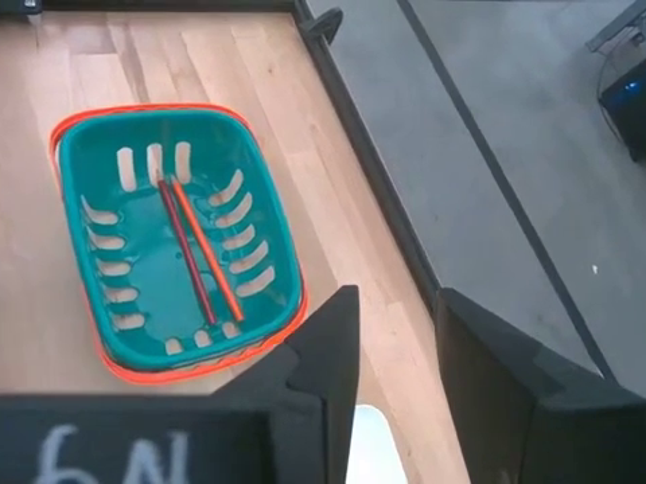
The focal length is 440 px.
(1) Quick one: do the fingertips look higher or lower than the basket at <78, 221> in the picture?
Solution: lower
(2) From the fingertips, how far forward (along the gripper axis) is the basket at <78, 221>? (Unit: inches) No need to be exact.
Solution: 8
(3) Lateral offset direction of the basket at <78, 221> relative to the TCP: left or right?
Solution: left
